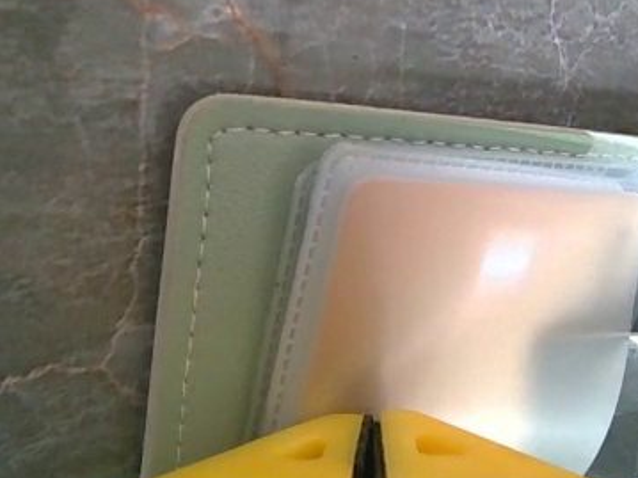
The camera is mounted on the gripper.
the card holder at pixel (198, 292) → the surface at (452, 450) length	3.4 centimeters
the card holder at pixel (198, 292) distance to camera	8.4 centimeters
viewer distance to the surface at (295, 368)	9.2 centimeters
estimated 3D distance, the surface at (146, 47) to the surface at (295, 368)	4.4 centimeters
the surface at (452, 450) z-depth	8.0 centimeters
the surface at (388, 166) depth estimate	8.8 centimeters
the surface at (55, 29) z-depth	6.8 centimeters
the surface at (398, 155) depth value	8.8 centimeters
